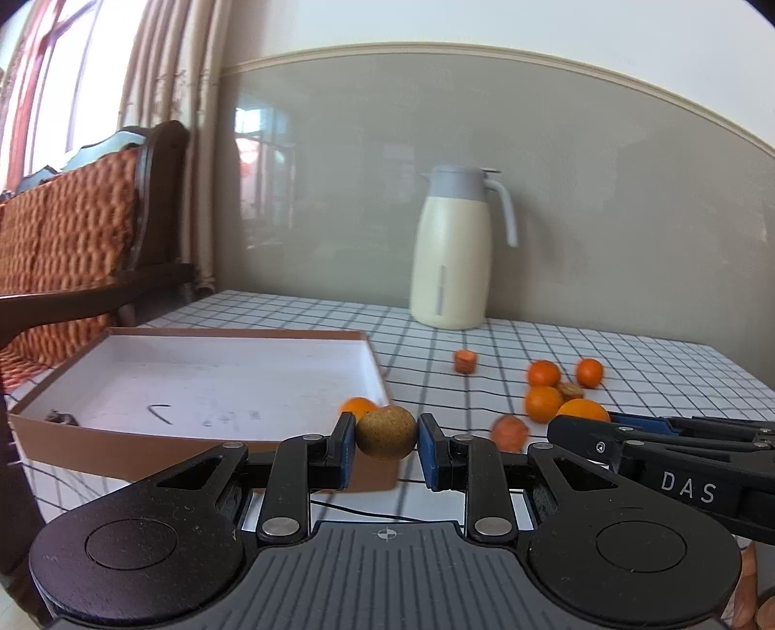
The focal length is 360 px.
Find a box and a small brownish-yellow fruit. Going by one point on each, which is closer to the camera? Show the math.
Box: at (151, 399), depth ≈ 30.7 cm
Small brownish-yellow fruit: at (386, 434), depth ≈ 13.5 cm
Depths: 13.5 < 30.7
Closer: small brownish-yellow fruit
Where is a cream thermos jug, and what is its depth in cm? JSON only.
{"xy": [453, 248], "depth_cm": 55.3}
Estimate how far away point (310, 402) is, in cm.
34.3
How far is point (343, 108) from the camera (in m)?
0.642
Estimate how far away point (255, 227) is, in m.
0.750
